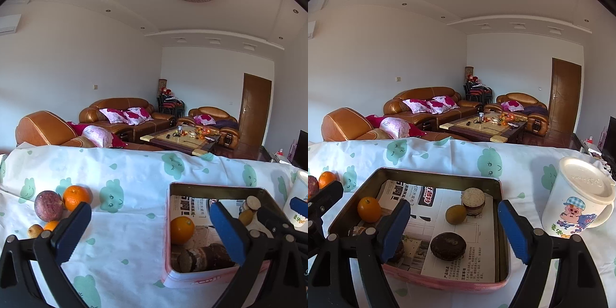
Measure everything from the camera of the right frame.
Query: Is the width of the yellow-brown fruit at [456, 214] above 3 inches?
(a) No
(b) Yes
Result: (a) No
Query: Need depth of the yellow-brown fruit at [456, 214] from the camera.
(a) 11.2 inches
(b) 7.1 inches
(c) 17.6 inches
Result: (b) 7.1 inches
